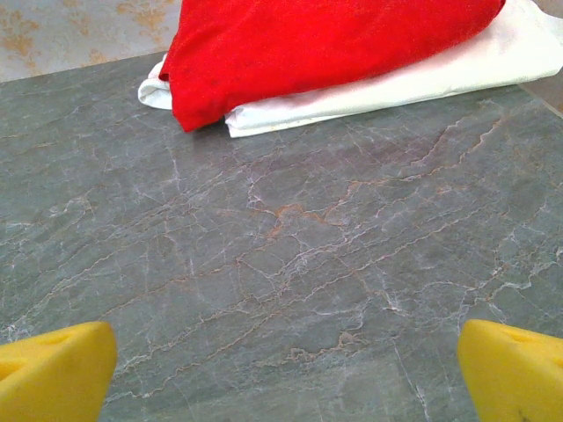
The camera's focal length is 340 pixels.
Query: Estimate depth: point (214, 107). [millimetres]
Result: I'd estimate 237 millimetres.
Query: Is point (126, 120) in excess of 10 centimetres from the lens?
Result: Yep
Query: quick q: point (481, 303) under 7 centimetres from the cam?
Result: Nope
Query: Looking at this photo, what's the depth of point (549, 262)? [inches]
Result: Around 6.7 inches.
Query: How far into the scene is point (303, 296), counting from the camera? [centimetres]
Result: Approximately 16.9 centimetres.
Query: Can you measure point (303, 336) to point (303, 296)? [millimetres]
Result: Around 20 millimetres.
